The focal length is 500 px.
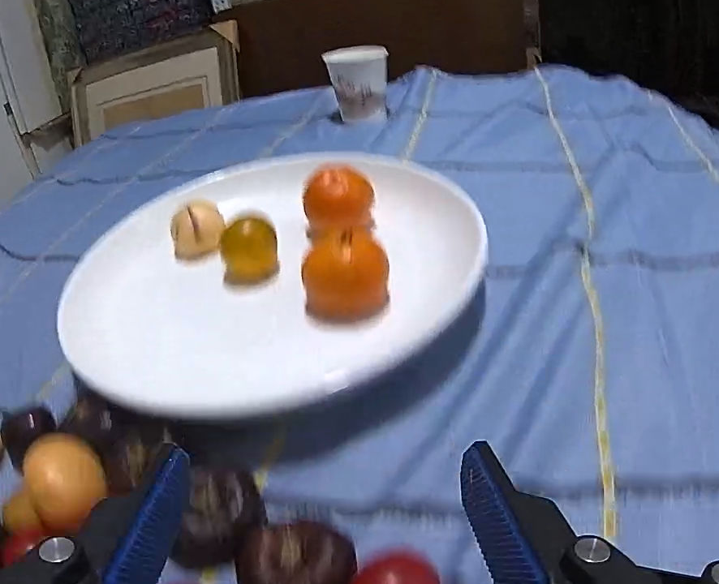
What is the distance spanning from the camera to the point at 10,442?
0.663 ft

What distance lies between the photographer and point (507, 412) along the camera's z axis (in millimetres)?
207

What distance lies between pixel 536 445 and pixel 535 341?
0.06 meters

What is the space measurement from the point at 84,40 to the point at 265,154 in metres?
1.52

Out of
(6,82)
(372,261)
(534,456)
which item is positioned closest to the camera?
(534,456)

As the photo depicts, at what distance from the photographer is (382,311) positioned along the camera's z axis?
10.58 inches

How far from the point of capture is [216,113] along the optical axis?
2.321 ft

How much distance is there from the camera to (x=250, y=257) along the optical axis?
30.0 cm

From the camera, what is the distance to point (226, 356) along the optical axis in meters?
0.26

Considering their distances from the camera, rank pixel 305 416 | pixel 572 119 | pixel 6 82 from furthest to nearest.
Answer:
pixel 6 82 → pixel 572 119 → pixel 305 416

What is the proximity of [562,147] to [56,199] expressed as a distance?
0.57 metres

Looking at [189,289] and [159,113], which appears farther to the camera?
[159,113]

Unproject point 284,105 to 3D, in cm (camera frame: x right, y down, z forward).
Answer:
(-10.4, -27.0, 67.8)

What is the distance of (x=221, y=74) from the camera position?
1.35 m

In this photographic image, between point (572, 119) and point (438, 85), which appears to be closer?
point (572, 119)

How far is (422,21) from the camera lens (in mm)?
1232

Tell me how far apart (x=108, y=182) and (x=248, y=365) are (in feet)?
1.40

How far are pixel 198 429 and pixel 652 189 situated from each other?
0.38m

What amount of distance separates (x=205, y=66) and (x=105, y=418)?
4.600ft

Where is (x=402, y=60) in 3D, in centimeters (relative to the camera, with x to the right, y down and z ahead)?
(12.8, -65.0, 129.5)

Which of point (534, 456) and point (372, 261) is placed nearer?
point (534, 456)

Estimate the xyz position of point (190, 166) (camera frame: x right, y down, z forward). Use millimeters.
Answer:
(-190, -145, 534)

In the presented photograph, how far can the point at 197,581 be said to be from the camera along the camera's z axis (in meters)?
0.16
